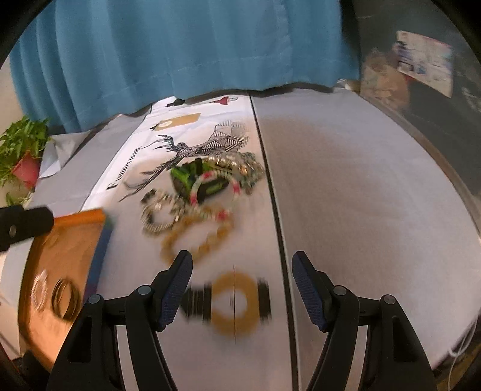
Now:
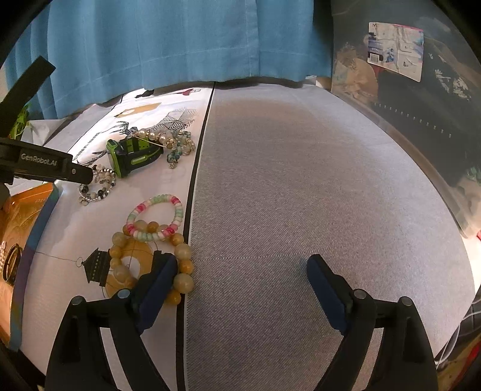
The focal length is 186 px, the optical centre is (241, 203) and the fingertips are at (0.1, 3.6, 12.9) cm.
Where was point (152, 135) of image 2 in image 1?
[222, 161]
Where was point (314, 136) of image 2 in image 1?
[360, 152]
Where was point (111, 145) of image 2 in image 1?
[180, 172]
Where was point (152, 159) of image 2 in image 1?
[224, 186]
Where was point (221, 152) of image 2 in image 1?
[289, 176]
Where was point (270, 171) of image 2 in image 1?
[337, 196]
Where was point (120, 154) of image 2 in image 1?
[193, 184]
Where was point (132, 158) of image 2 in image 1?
[207, 187]
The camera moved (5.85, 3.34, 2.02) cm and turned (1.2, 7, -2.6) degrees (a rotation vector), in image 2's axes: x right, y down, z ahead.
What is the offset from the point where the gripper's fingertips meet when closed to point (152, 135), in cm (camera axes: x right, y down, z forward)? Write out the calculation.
In image 1: (222, 161)
Lens distortion: too large to triangulate
Depth by eye: about 18.8 cm
Right of the camera: about -10.3 cm
Down from the camera: about -8.0 cm
From the fingertips = (right, down, depth) - fingertips = (-10.3, -8.0, 18.8) - (0.1, 3.6, 12.9) = (-10.4, -11.6, 5.9) cm
Between the fingers? no
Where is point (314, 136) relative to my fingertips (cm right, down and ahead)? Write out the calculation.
In image 1: (360, 152)
Lens distortion: noticeable, but triangulation still works here
With the camera's turn undone = (360, 152) rotated by (-1.2, -7, 2.6) degrees = (332, 164)
Parallax in y = 164 - 136 = 28 px
Pixels from centre = 164 - 203 = -39 px
Depth = (focal length * move down - pixels from centre * move ahead) / parallax = (186 * 3.34 - (-39) * 2.02) / 28 = (621.24 - (-78.78)) / 28 = 700.02 / 28 = 25.0 cm
Right of the camera: about 10.9 cm
Down from the camera: about -10.1 cm
From the fingertips = (right, down, depth) - fingertips = (10.9, -10.1, 25.0) - (0.1, 3.6, 12.9) = (10.8, -13.7, 12.1) cm
Between the fingers? no
